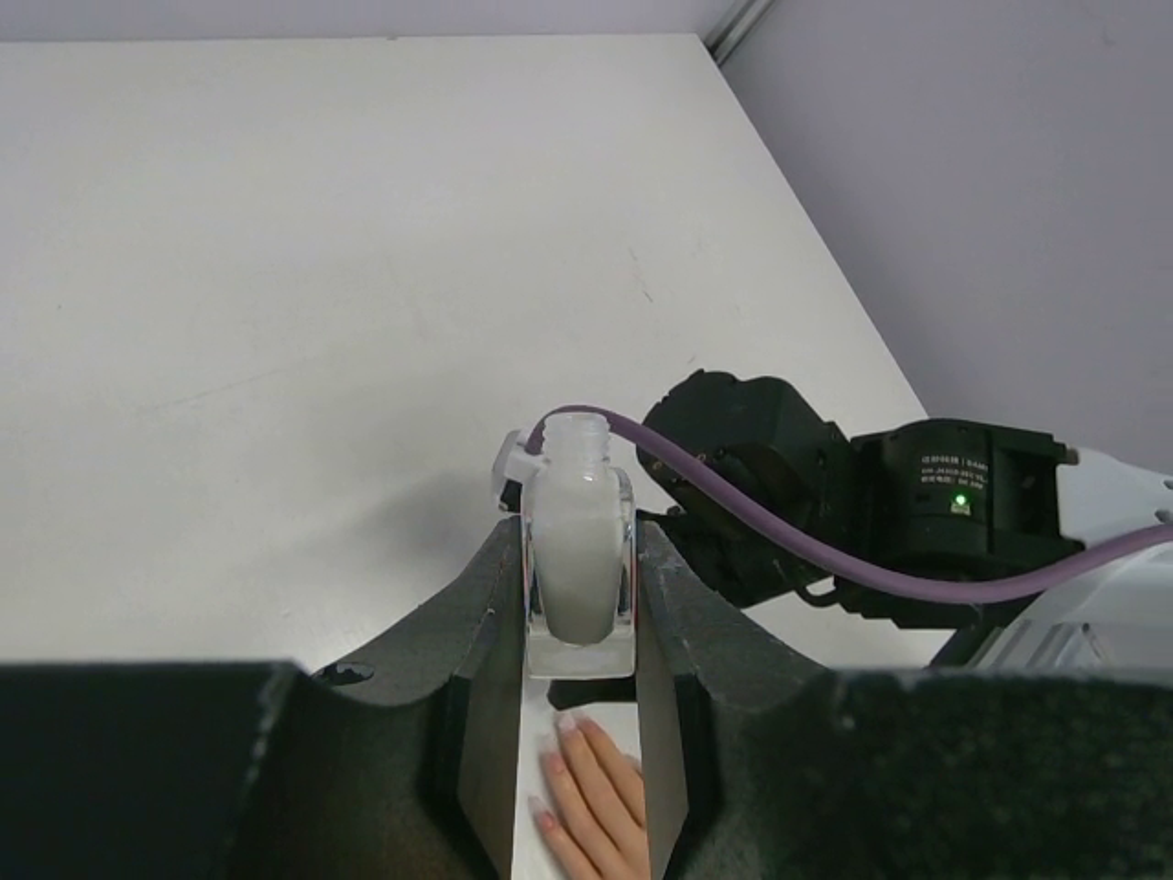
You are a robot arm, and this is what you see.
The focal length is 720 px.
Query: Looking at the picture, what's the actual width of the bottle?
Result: Around 0.8 inches across.
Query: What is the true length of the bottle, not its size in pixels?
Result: 2.0 inches or so.
